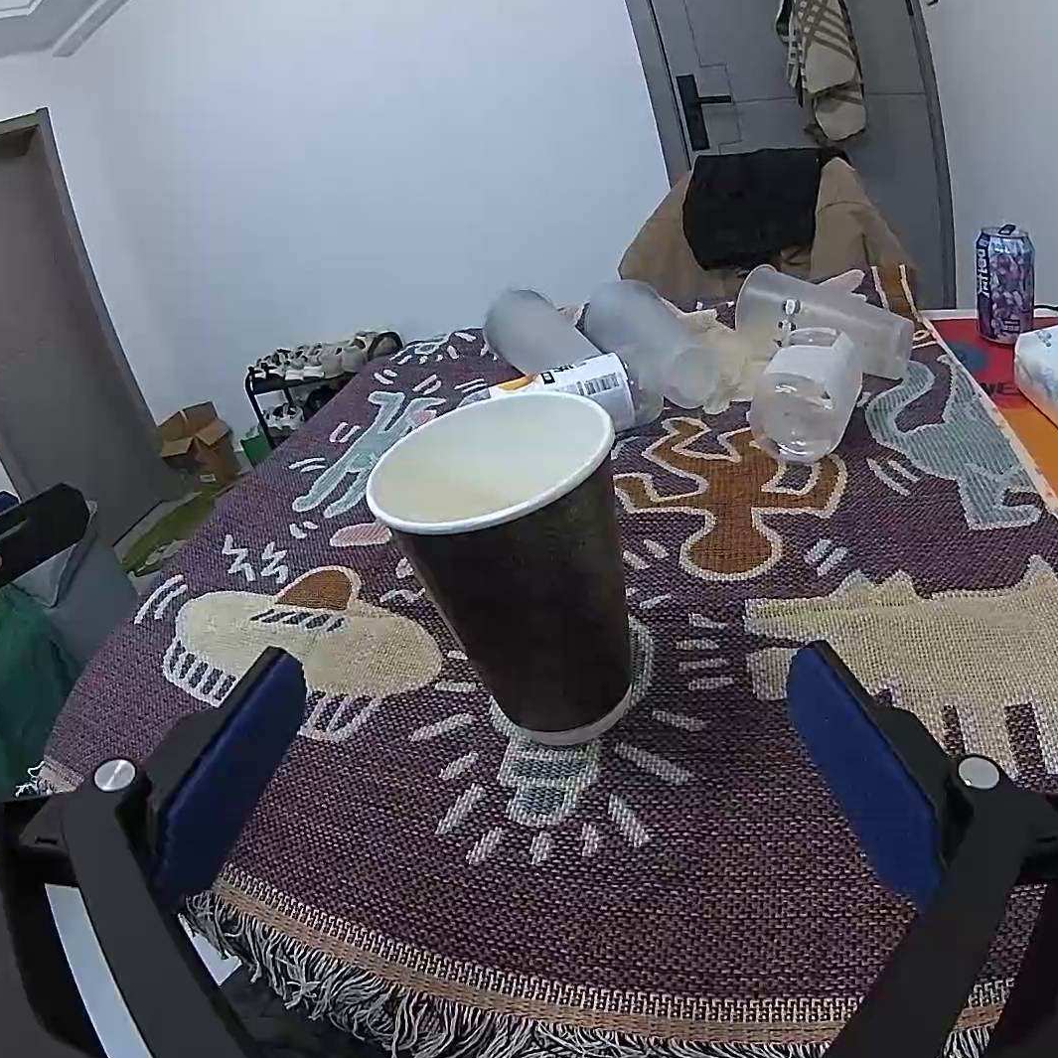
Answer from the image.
Q1. camera to the patterned woven cloth @ (x=742, y=835) distance pls
A1. 19.0 cm

Q2. Judging by the image, how wide do you think the dark paper cup @ (x=532, y=576) is?
A2. 7.1 cm

Q3. The drink can @ (x=1001, y=282) is how far from the camera?
A3. 44.2 cm

Q4. Please estimate how far the drink can @ (x=1001, y=282) lies from the chair @ (x=762, y=217).
A4. 60.7 cm

Q5. the chair @ (x=762, y=217) vs the dark paper cup @ (x=532, y=576), which is further away
A5. the chair

